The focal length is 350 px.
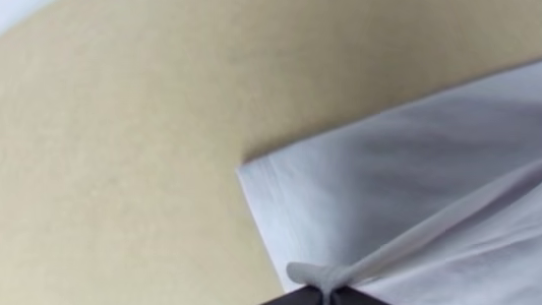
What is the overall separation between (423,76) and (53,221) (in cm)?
26.7

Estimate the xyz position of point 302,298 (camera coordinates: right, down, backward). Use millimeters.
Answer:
(8, 38, -86)

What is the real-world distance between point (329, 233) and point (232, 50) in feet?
0.440

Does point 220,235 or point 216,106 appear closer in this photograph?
point 220,235

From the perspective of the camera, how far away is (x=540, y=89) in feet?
0.697

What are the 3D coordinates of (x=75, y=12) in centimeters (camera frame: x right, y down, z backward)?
(-17.2, -12.5, -25.4)

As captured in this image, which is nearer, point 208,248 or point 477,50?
point 208,248

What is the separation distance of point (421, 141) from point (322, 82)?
0.072 metres

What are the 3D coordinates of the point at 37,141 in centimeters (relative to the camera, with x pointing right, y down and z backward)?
(-17.5, -1.4, -22.0)

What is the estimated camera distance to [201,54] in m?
0.230

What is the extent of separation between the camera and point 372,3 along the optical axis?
23.8cm

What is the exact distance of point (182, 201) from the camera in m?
0.201

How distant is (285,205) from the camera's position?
7.75 inches

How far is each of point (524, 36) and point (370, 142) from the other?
18.1 cm

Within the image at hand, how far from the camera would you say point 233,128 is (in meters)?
0.212

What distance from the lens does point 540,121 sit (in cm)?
20.5

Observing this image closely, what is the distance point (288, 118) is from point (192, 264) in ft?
0.337

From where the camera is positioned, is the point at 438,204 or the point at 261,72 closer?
the point at 438,204

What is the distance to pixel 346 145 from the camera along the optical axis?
0.205 m

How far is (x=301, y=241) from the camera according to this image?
19.0 cm

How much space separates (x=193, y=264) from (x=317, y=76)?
5.39 inches
